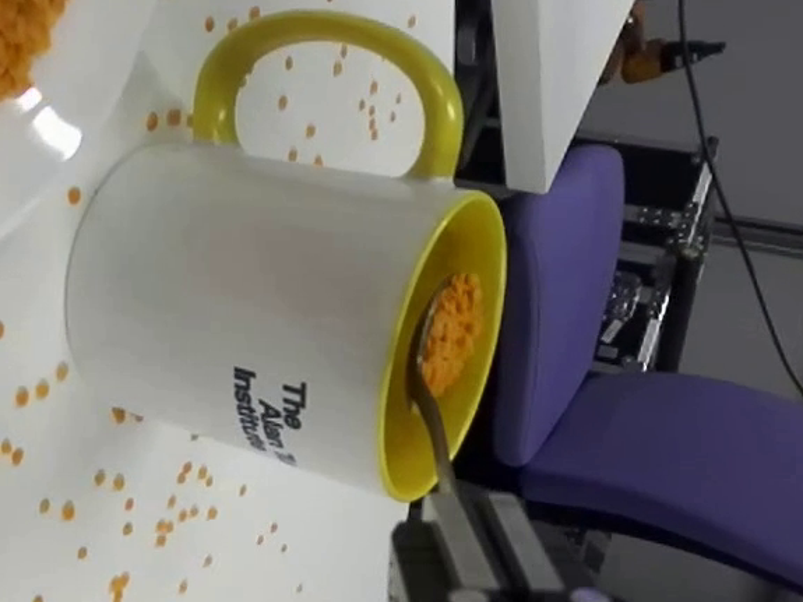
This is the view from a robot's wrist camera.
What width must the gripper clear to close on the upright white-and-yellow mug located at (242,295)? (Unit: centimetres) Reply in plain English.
The breadth of the upright white-and-yellow mug located at (242,295) is about 11.4 cm.

